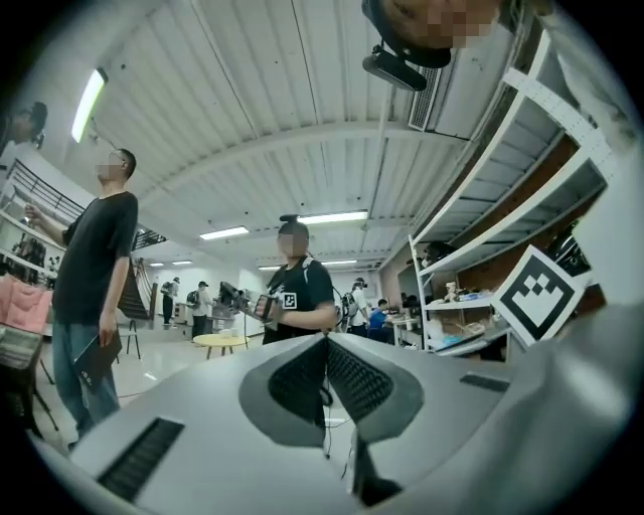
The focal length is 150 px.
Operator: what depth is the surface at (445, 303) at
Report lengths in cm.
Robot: approximately 133.0 centimetres
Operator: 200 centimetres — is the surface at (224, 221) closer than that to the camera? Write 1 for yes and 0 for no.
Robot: 0
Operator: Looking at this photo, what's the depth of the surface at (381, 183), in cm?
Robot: approximately 220.3 centimetres
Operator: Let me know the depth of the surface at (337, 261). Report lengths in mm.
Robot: approximately 4929 millimetres
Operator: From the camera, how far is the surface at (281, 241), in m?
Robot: approximately 0.827 metres
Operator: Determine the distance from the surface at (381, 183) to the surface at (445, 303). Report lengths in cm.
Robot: approximately 193.5 centimetres
